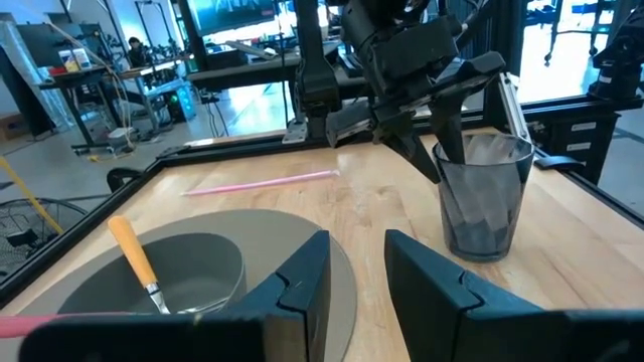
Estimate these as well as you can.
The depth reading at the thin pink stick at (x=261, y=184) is 61.2 cm.
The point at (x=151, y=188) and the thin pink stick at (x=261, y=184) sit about 25.1 cm from each other.
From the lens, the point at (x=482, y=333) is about 5.2 cm away.
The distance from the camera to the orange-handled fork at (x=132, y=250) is 33.2 cm.
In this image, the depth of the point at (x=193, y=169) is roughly 75.0 cm.
